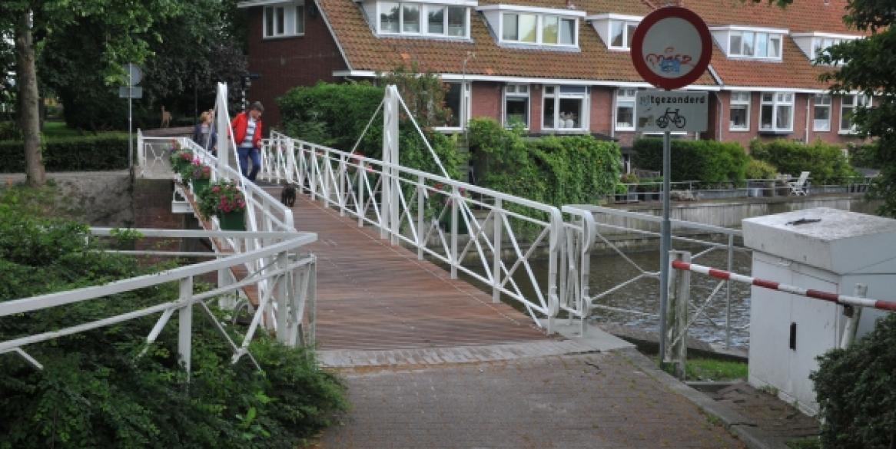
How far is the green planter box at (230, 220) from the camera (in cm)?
1220.3
